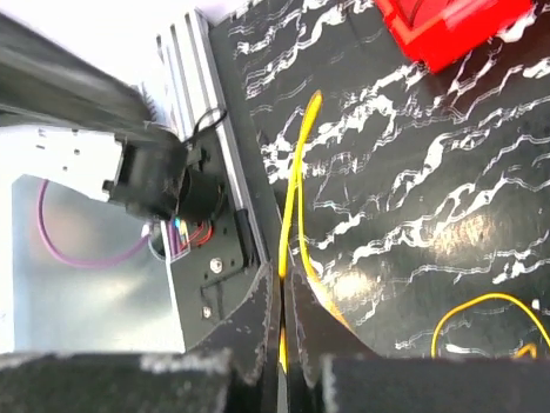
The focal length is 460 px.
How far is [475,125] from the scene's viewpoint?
1.373 feet

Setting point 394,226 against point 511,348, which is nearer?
point 511,348

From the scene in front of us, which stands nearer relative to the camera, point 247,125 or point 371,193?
point 371,193

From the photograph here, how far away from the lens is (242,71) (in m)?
0.60

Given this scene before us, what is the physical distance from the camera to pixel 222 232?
53.7 cm

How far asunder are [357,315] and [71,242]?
47.4 cm

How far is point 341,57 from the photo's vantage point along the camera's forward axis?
520 mm

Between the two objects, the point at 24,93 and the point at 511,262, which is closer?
the point at 24,93

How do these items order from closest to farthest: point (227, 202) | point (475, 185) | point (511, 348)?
point (511, 348), point (475, 185), point (227, 202)

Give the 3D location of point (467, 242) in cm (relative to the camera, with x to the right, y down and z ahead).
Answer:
(16.8, 3.2, 39.6)

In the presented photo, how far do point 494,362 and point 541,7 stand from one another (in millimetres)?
482

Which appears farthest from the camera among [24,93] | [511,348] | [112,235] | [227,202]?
[112,235]

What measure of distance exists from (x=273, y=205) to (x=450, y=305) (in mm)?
218

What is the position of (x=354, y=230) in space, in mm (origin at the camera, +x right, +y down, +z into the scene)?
(79, 23, 458)

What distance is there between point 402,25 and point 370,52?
0.347 feet

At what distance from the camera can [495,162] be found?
400 mm

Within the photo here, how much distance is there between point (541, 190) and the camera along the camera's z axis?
37.5cm

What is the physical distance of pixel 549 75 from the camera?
39.4 centimetres

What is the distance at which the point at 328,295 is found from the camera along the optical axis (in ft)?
1.49

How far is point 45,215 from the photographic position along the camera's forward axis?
0.76 metres

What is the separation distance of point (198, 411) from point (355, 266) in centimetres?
42.6

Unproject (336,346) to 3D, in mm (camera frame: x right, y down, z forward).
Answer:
(11, 25, 81)

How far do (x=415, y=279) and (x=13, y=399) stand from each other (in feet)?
1.35
